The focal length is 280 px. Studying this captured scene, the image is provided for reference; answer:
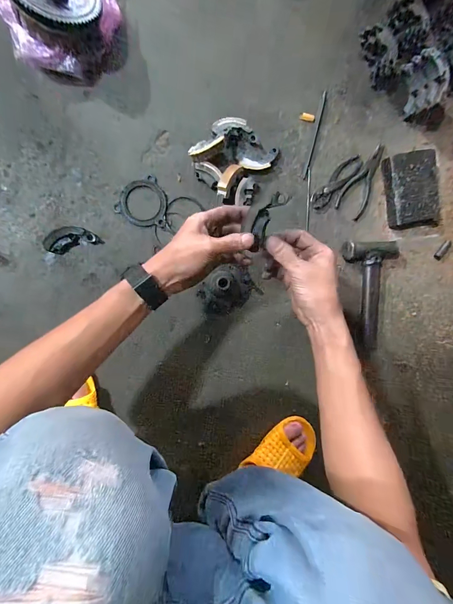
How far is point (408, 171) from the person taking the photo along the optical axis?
0.51m

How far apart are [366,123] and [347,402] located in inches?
19.73

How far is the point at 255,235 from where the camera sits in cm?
33.5

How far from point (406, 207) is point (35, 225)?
25.27 inches

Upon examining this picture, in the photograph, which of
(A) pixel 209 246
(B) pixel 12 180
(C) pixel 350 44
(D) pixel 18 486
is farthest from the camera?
(C) pixel 350 44

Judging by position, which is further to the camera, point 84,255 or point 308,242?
point 84,255

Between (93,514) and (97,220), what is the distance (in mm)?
428

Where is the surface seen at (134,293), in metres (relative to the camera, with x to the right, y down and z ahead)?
(-0.096, -0.009, 0.296)

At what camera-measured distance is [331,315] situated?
1.040 feet

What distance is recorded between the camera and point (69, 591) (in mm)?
111

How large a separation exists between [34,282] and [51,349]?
9.89 inches

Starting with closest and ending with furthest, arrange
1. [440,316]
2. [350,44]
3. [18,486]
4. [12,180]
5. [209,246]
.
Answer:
[18,486], [209,246], [12,180], [350,44], [440,316]

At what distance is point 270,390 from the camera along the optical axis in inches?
20.95

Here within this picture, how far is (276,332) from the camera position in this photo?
0.52m

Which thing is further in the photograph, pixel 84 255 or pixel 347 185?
pixel 347 185

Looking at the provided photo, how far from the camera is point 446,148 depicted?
557mm

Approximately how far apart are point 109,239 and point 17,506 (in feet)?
1.32

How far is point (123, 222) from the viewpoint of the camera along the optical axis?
0.46 meters

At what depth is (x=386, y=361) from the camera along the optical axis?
1.848 feet

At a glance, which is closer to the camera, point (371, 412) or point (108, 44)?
point (371, 412)

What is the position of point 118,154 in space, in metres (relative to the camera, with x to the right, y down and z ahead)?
(-0.175, -0.239, 0.457)

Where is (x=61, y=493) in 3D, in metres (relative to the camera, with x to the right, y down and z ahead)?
(-0.074, 0.086, 0.126)

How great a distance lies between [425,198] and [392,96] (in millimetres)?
197
